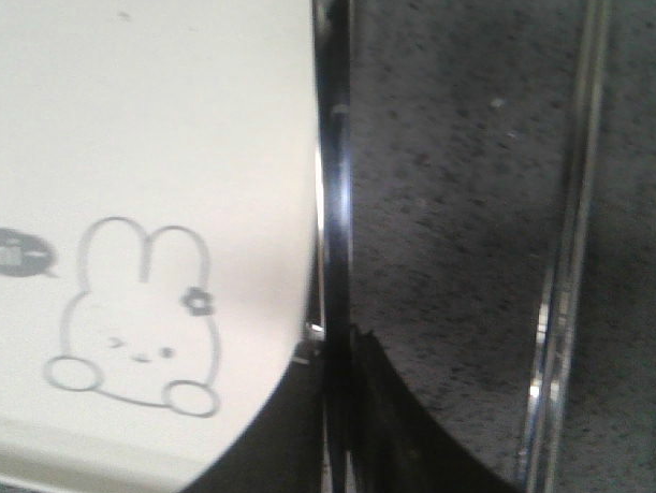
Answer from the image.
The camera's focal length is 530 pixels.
what depth is point column 259, row 113 at
Report lengths in cm. 19.1 cm
what depth is point column 323, row 423 at
Report lengths in cm. 10.3 cm
what depth is point column 580, row 238 at
Report lengths in cm. 19.0 cm
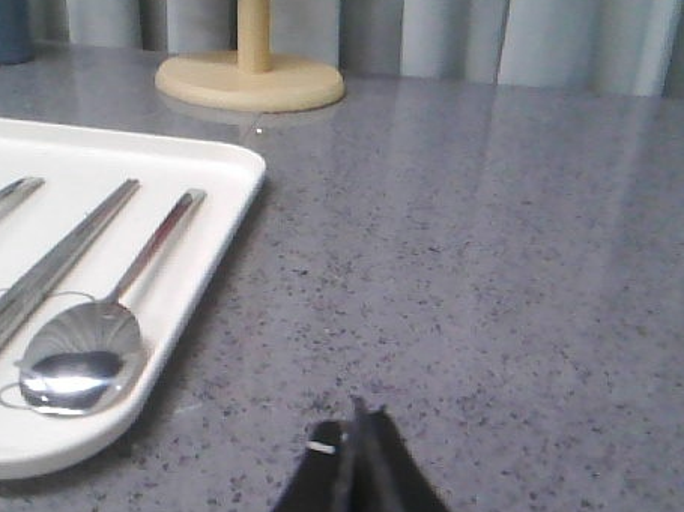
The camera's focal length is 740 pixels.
what depth is point column 116, row 341 at
Report lengths in cm. 24.9 cm
what depth is point column 51, row 26 at
Report lengths in cm. 69.5 cm
what depth is point column 196, row 316 at
Report lengths in cm. 28.9 cm
